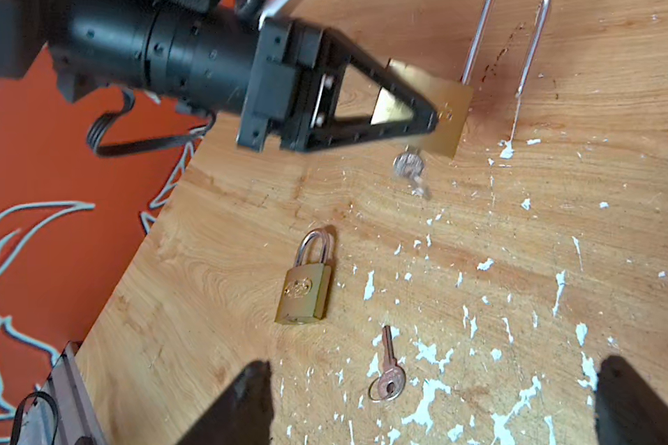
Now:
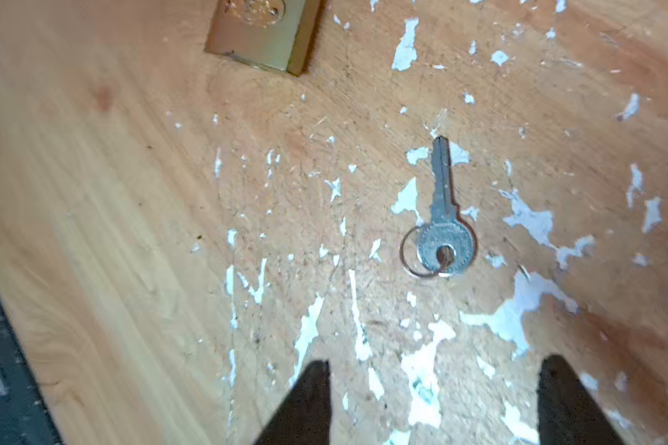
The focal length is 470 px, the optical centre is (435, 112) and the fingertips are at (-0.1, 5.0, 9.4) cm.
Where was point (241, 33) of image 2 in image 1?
[291, 304]
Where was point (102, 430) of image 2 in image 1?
out of view
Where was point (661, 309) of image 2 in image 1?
[483, 373]
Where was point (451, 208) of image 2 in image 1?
[392, 360]
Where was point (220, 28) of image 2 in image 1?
[282, 306]
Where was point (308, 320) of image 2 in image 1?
out of view
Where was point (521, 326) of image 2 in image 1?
[428, 412]
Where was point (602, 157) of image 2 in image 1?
[451, 308]
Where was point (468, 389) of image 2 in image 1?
out of view
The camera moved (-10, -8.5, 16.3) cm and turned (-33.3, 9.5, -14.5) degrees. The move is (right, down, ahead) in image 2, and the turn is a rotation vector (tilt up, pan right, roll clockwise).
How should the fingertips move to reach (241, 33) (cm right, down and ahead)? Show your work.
Same point in image 1: (291, 304)
Lens distortion: small, but non-square pixels can throw off triangulation
Depth by eye ~ 19.3 cm
Right of the camera = (x - centre x) * depth / focal length = (241 - 435) * 19.3 / 470 = -8.0 cm
Down from the camera = (y - centre y) * depth / focal length = (33 - 112) * 19.3 / 470 = -3.2 cm
Offset = (right, down, depth) - fingertips = (-8.0, -3.2, 19.3) - (-0.1, 5.0, 9.4) = (-7.9, -8.2, 9.9) cm
Between the fingers? no
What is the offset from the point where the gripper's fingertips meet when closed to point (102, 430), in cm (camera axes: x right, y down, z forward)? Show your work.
Same point in image 1: out of view, so can't triangulate
Depth by eye ~ 20.8 cm
Right of the camera ~ -14.7 cm
Down from the camera ~ 13.2 cm
Offset = (right, down, depth) - fingertips = (-14.7, 13.2, 20.8) - (-0.1, 5.0, 9.4) = (-14.6, 8.2, 11.4) cm
Between the fingers? no
